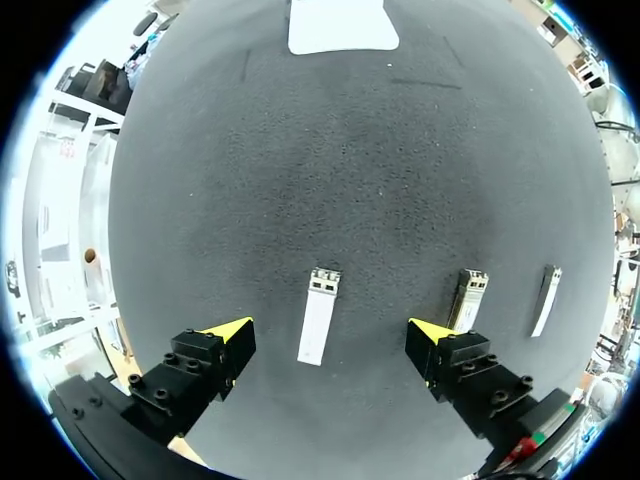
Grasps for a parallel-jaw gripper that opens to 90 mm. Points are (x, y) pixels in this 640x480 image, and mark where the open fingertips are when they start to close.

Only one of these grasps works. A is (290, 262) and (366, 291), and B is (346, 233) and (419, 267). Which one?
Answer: A

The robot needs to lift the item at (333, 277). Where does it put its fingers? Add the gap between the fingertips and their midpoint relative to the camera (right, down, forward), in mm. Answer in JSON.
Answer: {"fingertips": [[285, 312], [350, 326]], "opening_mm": 36, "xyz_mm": [-7, 41, 108]}

